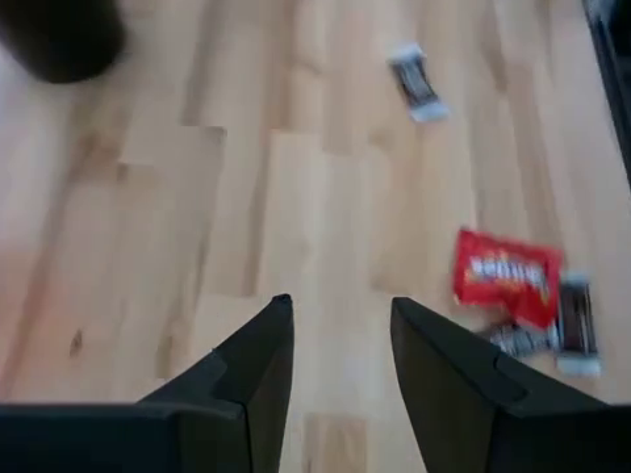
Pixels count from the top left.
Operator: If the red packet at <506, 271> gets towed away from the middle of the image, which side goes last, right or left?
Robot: Left.
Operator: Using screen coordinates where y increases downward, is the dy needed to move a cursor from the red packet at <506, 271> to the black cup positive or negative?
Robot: Negative.
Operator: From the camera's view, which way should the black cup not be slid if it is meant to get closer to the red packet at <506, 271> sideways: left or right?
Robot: Left.
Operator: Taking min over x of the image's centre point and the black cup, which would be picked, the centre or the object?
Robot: The object.
